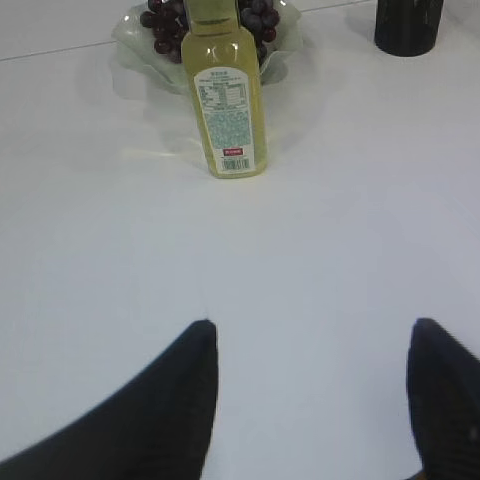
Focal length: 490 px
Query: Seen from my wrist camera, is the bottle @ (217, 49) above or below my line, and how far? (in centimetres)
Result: Up by 6.1 cm.
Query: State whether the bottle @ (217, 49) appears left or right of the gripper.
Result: Left.
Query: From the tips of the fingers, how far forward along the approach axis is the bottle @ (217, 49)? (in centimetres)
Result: 31.2 cm.
